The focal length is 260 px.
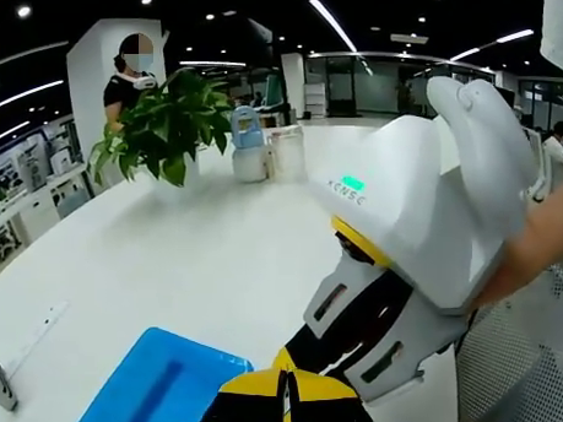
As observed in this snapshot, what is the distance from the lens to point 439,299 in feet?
0.24

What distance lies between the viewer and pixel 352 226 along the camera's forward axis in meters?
0.08

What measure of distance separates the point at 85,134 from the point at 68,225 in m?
2.53

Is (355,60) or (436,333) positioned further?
(355,60)

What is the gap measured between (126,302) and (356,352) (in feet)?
1.15

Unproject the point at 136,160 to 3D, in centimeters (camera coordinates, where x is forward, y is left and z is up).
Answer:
(50.4, 32.0, 12.0)

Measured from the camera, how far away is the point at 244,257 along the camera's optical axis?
39.9cm

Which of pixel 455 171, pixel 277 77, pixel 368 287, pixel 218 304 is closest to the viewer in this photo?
pixel 455 171

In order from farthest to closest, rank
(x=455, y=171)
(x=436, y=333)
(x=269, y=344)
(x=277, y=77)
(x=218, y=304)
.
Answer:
(x=277, y=77), (x=218, y=304), (x=269, y=344), (x=436, y=333), (x=455, y=171)

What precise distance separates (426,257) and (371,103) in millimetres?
6037

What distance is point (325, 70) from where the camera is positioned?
203.47 inches

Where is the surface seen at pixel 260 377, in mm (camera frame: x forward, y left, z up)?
(88, 9, -66)

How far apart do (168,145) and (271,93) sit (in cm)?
148.1

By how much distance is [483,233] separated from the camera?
0.06 metres

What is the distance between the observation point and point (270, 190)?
0.63 metres

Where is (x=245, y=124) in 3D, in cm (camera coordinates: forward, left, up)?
(64.7, 9.3, 22.7)

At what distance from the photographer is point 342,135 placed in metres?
1.17

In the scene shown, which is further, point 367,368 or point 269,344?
point 269,344

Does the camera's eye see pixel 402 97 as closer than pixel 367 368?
No

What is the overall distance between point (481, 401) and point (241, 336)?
0.27 meters

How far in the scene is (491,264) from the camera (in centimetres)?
6.4

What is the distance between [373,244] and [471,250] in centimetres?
3.4

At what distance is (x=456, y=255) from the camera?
0.07 meters
